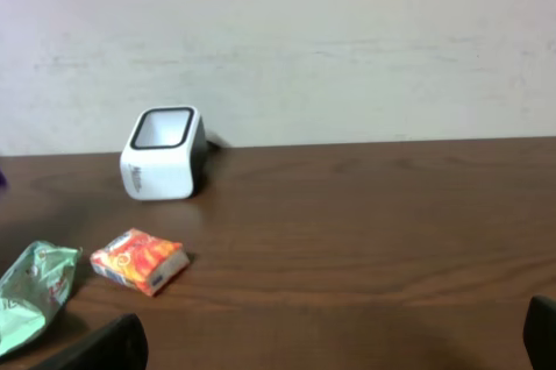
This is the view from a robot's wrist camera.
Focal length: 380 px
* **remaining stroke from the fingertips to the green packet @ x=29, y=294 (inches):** 6.5
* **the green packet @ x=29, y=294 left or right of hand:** left
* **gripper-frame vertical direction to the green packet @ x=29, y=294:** down
